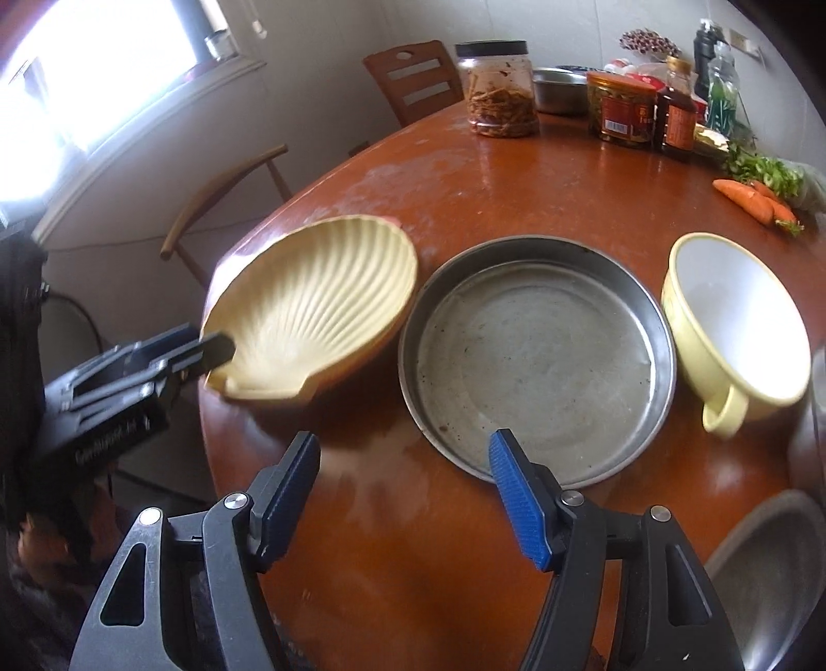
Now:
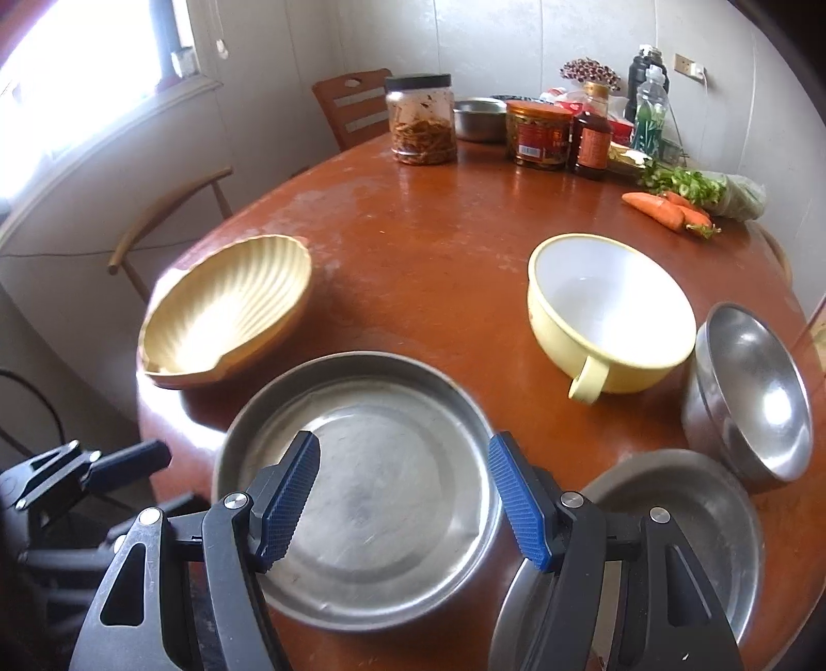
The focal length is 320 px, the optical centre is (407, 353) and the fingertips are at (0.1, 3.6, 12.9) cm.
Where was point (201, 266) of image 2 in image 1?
[267, 252]
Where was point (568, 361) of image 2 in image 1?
[707, 386]
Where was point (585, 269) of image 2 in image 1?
[711, 274]
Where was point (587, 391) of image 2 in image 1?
[728, 426]
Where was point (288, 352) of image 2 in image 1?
[388, 356]
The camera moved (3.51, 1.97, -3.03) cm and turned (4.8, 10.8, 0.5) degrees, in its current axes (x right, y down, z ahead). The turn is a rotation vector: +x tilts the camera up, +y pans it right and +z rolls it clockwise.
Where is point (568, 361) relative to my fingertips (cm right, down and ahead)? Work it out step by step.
Same point in image 1: (707, 386)
Lens distortion: too large to triangulate
Depth by eye ≈ 14.8 cm
Right of the camera ≈ 8.2 cm
Down from the camera ≈ 0.4 cm
From the fingertips = (right, down, depth) - fingertips = (8.2, 0.4, 14.8) - (0.1, 3.6, 12.9) = (8.1, -3.2, 1.9) cm
Would closing now pinch that exact spot? no
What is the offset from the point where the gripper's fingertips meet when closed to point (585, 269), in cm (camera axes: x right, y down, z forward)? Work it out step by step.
Same point in image 1: (711, 274)
Lens distortion: too large to triangulate
Depth by eye ≈ 19.2 cm
Right of the camera ≈ 12.4 cm
Down from the camera ≈ -5.8 cm
From the fingertips = (right, down, depth) - fingertips = (12.4, -5.8, 19.2) - (0.1, 3.6, 12.9) = (12.3, -9.4, 6.3) cm
Would closing now pinch that exact spot? no
